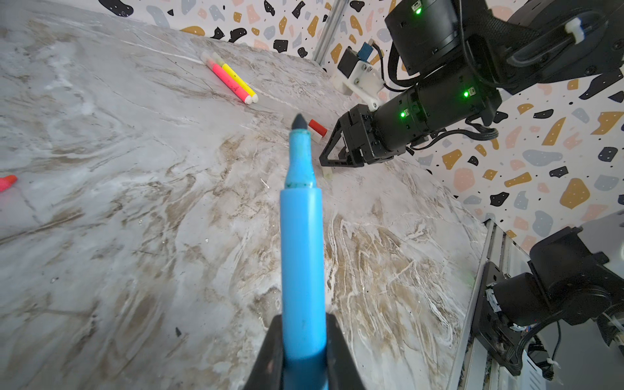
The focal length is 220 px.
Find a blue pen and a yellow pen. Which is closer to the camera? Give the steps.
Blue pen: pixel (304, 328), depth ≈ 6.5 cm
Yellow pen: pixel (224, 65), depth ≈ 41.8 cm
Depths: 6.5 < 41.8
Answer: blue pen
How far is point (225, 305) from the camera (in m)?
0.194
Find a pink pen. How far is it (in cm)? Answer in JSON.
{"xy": [206, 58], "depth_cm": 41.1}
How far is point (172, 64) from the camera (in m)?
0.370
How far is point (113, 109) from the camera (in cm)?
26.3
